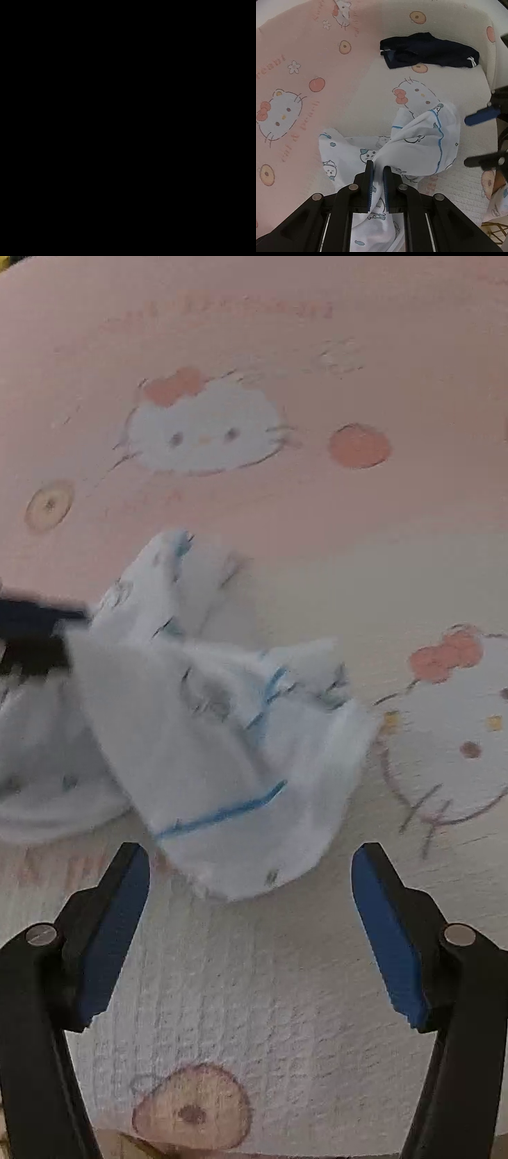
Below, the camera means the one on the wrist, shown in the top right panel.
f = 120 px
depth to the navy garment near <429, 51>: 31.9 cm
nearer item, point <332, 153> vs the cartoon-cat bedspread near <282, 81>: Point <332, 153>
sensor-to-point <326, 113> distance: 30.2 cm
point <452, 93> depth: 24.9 cm
